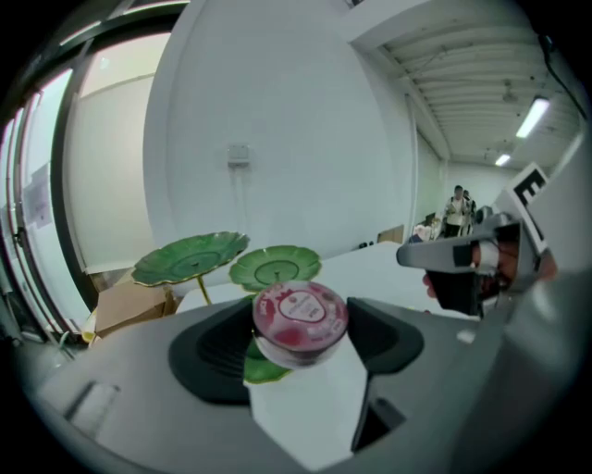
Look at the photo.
lens-to-cup at 298,319 distance - 6.7cm
the cup at 298,319 to pixel 290,165 straight line - 65.0cm
farther from camera (pixel 252,141 vs the leaf dishes at 275,268) - Pixel 252,141
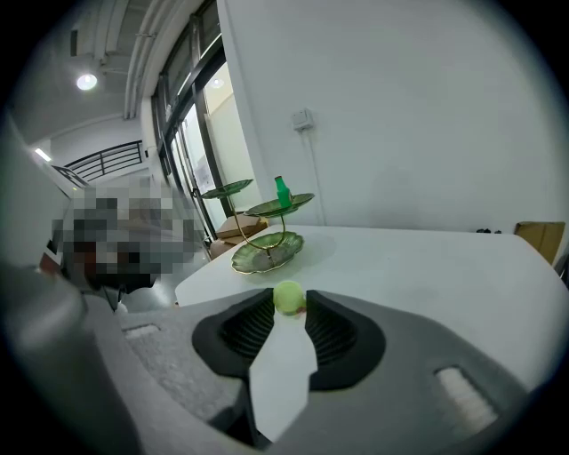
lens-to-pixel 333,135 distance - 49.6cm
pixel 248,134 to the small yellow-green ball at 288,298 straight line - 84.9cm
farther from camera (the small yellow-green ball at 288,298 vs pixel 248,134) - Pixel 248,134
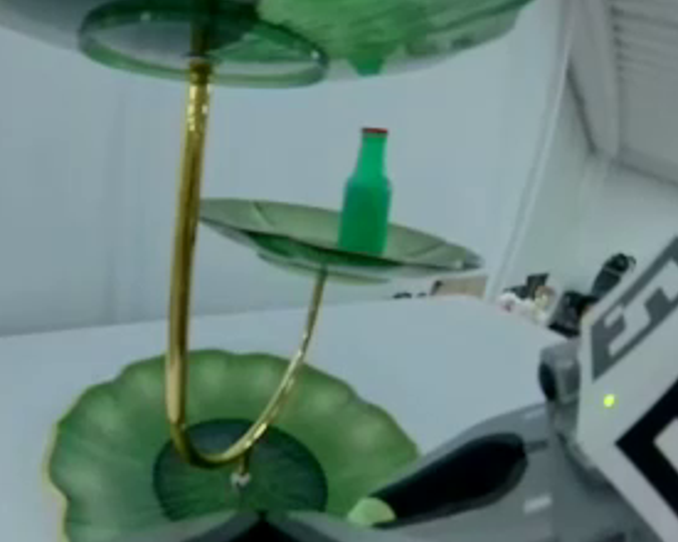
lens-to-pixel 570,296 distance - 477.9cm
the bottom plate at 114,457 to pixel 516,77 straight line - 169.3cm
farther from camera (the bottom plate at 114,457 vs pixel 570,390) - The bottom plate at 114,457
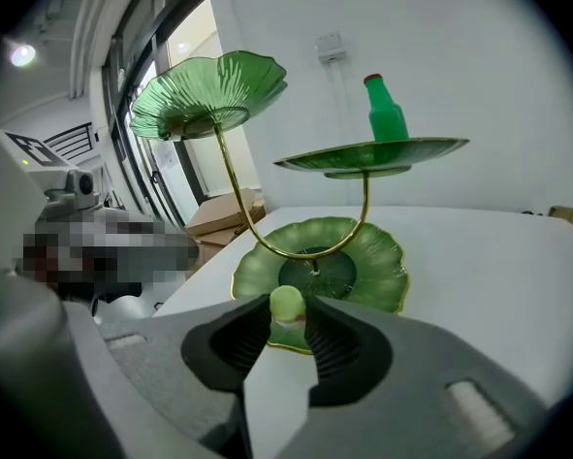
lens-to-lowest dish at 359,262 distance - 20.8cm
the lowest dish at 359,262 to pixel 397,204 straight line - 37.6cm
farther from camera (pixel 328,320 vs pixel 258,238) - Pixel 258,238
